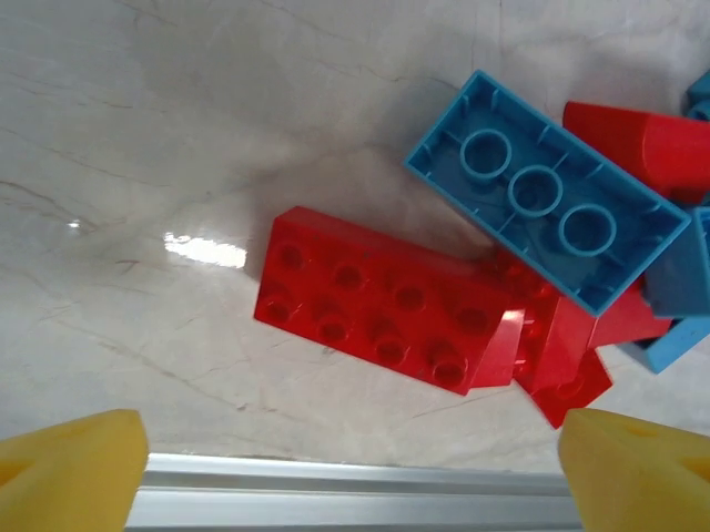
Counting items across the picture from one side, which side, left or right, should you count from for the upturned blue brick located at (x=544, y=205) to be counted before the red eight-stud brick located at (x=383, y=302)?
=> Right.
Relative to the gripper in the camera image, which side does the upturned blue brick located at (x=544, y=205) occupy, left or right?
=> Right.
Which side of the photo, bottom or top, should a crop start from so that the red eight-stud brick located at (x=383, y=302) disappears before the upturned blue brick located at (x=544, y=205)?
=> Bottom.
